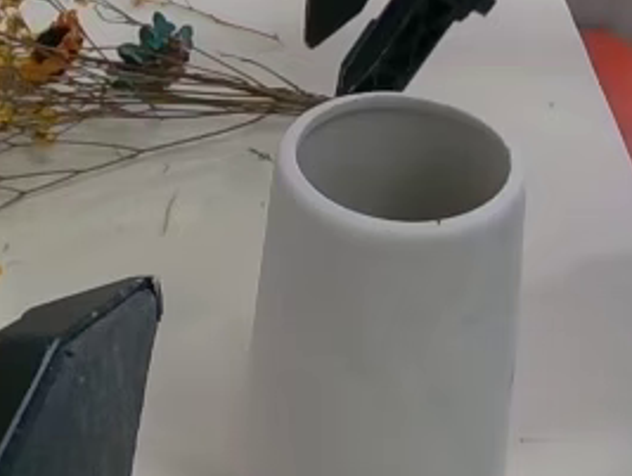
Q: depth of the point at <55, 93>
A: 468 mm
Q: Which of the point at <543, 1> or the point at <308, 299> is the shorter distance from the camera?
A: The point at <308, 299>
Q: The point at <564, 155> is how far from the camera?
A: 452 mm
